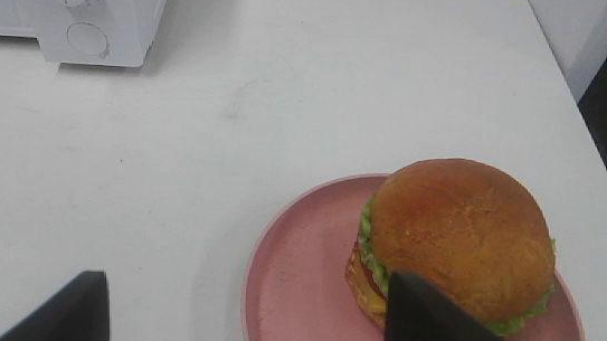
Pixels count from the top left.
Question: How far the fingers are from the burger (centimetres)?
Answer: 19.8

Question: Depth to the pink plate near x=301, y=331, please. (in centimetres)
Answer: 35.3

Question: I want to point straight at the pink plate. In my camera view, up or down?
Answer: down

